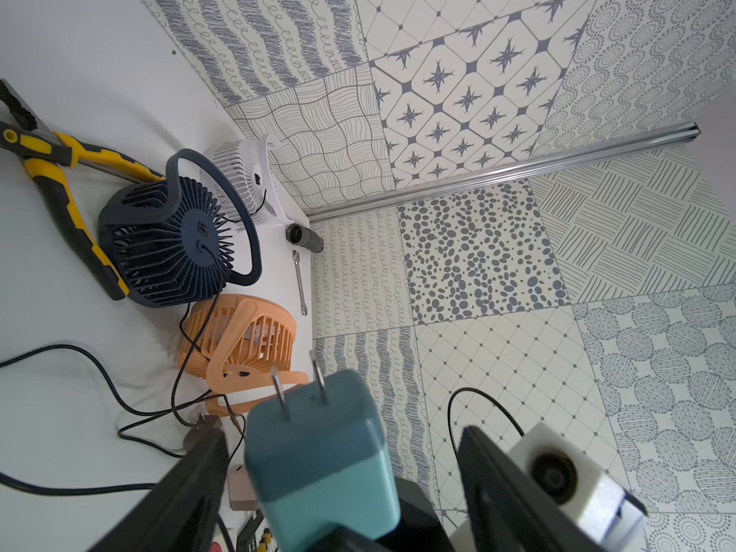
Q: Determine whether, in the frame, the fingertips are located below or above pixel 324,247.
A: below
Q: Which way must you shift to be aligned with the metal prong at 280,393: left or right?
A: left
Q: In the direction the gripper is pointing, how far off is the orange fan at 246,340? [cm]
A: 20.6 centimeters
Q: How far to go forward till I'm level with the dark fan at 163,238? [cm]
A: 21.1 centimeters
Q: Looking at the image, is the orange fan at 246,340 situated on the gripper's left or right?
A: left
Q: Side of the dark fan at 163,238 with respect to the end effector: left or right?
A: left
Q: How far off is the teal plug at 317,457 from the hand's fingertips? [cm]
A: 1.1 centimeters
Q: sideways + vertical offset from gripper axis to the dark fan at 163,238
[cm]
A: 17.0 centimeters to the left; 2.0 centimeters down
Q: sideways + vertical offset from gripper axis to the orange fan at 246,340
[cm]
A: 10.5 centimeters to the left; 12.9 centimeters down
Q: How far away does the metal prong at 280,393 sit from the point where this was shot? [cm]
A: 10.0 centimeters
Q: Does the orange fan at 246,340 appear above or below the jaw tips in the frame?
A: above
